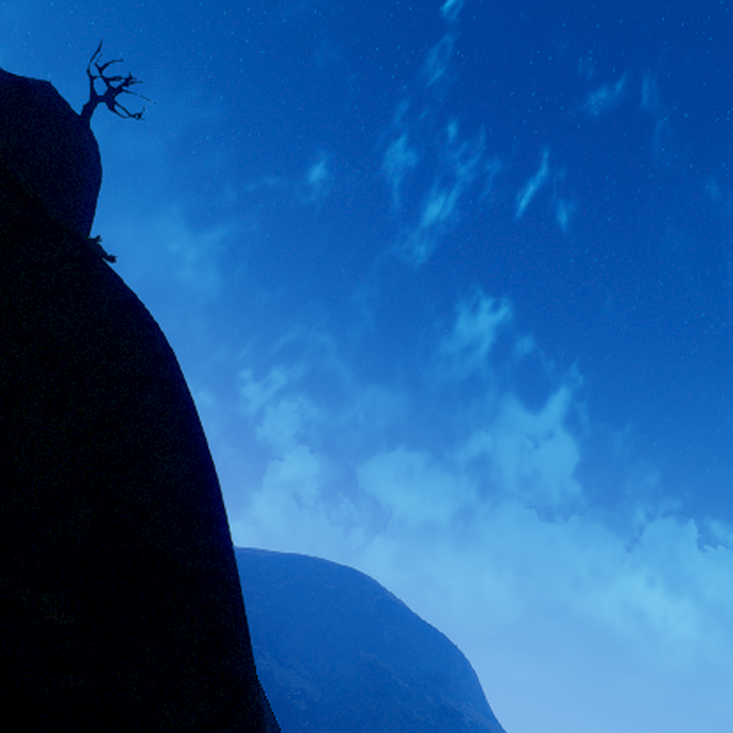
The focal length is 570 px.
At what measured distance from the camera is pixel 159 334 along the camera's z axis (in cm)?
1419

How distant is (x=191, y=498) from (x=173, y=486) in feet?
1.43

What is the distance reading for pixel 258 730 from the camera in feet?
32.8

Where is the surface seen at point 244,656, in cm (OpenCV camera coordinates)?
(-209, 525, 1065)

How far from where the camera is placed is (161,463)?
12299mm

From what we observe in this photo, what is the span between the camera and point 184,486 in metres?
12.4

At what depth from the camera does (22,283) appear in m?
12.5

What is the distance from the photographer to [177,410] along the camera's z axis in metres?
13.3

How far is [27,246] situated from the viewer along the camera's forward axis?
13.1m

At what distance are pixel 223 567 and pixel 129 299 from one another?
265 inches

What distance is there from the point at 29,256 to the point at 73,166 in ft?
33.3

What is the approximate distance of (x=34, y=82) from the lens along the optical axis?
21790 mm

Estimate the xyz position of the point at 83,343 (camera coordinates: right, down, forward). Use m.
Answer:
(-5.62, -0.45, 12.50)

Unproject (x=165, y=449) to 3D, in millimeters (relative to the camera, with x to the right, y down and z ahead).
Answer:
(-4063, 1753, 12536)

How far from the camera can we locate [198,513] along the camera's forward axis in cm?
1213
